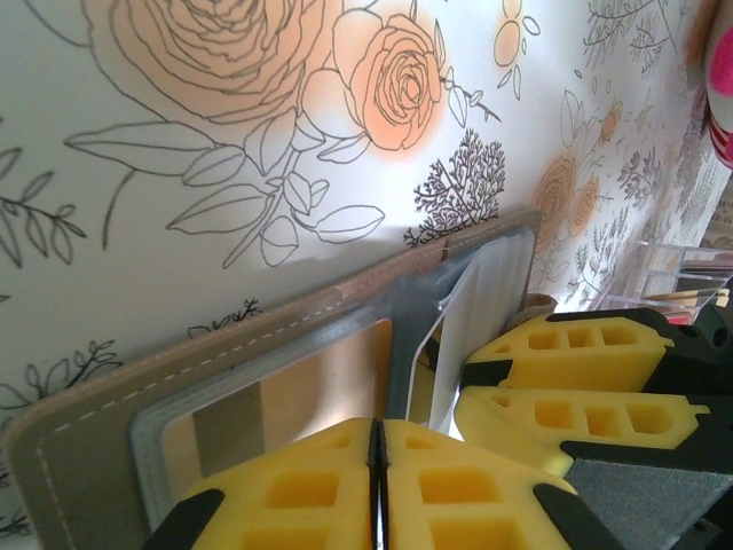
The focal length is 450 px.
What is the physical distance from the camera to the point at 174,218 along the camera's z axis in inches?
2.71

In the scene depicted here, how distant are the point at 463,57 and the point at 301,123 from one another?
0.050 meters

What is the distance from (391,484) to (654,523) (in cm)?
9.2

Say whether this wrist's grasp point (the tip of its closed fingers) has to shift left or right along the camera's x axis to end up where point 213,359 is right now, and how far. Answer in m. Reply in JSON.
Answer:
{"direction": "left", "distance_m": 0.029}

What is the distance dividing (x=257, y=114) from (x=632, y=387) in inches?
5.60

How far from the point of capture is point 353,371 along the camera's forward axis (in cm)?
10.4

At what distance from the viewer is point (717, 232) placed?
65.6cm

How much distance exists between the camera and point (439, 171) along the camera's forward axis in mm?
115

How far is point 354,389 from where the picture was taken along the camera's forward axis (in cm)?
10.7

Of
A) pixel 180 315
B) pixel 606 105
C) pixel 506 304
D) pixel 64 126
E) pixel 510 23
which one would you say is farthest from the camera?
pixel 606 105

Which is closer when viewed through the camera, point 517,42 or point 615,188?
point 517,42

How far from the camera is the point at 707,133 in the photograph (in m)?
0.371

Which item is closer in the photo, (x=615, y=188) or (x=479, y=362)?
(x=479, y=362)

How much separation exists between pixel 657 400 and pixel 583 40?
11.7cm

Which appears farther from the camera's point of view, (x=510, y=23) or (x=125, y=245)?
(x=510, y=23)

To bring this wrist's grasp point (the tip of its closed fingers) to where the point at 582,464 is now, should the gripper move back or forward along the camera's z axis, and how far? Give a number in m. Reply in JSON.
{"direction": "forward", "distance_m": 0.017}

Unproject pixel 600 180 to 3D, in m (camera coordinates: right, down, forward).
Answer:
(0.110, -0.046, 0.212)

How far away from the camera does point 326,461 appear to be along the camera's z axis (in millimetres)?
71

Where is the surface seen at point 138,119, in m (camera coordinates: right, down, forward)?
(-0.032, -0.021, 0.060)

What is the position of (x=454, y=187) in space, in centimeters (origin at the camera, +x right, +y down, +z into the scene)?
(2.3, -2.4, 12.2)

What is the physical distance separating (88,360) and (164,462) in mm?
20

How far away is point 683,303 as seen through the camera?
0.915 feet

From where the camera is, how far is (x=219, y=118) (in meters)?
0.069

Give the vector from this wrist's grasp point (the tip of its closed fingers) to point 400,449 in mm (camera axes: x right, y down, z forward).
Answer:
(3, -5, -19)

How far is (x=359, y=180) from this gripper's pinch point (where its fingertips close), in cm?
5.5

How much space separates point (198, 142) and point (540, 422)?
117mm

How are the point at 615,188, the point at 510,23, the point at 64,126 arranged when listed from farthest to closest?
the point at 615,188 > the point at 510,23 > the point at 64,126
